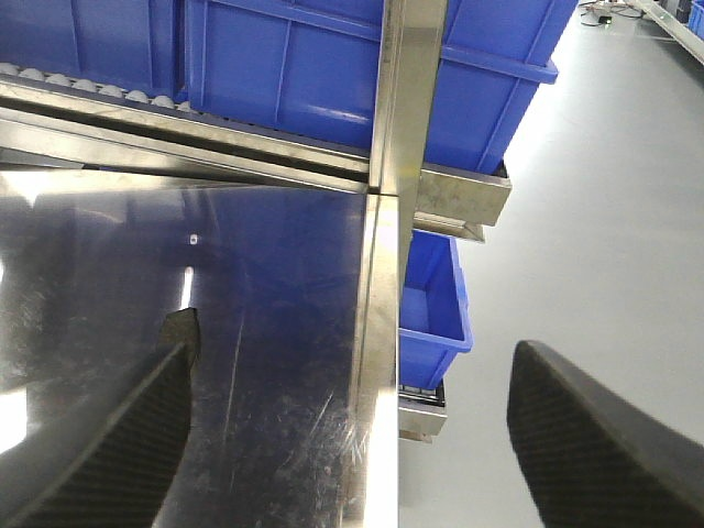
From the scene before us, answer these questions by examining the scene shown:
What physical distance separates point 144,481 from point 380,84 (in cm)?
58.8

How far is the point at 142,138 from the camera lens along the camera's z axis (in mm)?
683

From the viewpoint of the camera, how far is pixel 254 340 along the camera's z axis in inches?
18.24

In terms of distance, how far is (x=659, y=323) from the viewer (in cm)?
176.3

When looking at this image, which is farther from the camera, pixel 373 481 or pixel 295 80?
pixel 295 80

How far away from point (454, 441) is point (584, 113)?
1.981 metres

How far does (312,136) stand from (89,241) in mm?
300

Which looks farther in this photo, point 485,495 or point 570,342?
point 570,342

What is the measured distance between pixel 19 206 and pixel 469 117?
55.4 cm

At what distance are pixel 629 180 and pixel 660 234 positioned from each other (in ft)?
1.090

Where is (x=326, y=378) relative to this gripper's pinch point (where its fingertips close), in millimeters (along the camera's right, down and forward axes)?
(-22, 77, 319)

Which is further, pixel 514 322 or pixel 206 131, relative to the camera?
pixel 514 322

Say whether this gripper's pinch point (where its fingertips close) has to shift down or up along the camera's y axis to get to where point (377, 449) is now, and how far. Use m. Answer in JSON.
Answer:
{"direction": "down", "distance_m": 0.115}

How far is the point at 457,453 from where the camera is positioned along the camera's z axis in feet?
4.353

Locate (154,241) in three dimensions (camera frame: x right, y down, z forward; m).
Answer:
(-0.205, -0.005, 0.563)

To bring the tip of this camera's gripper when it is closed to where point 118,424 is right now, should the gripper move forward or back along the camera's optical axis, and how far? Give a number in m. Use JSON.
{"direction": "back", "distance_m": 0.035}

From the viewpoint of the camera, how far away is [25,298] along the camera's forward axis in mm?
471

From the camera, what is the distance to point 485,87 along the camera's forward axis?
2.328ft

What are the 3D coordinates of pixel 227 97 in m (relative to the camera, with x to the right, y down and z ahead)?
(-0.163, -0.193, 0.704)

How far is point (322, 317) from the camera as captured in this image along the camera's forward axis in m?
0.501

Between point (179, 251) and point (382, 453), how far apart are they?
0.296 m

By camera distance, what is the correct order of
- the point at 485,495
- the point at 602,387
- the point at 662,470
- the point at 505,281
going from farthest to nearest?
the point at 505,281 > the point at 485,495 > the point at 602,387 > the point at 662,470

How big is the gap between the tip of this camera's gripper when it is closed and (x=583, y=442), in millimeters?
49

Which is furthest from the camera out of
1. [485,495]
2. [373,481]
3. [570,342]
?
[570,342]

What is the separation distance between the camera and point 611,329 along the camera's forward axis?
1716mm

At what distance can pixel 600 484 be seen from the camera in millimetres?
83

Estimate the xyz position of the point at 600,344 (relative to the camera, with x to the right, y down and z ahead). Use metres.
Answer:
(0.749, 0.299, 1.666)
